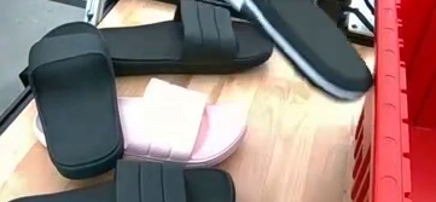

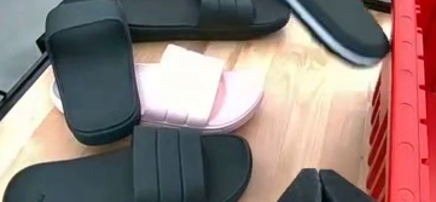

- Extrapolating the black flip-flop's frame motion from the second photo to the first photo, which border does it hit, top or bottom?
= bottom
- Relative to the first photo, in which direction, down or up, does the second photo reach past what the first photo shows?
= down
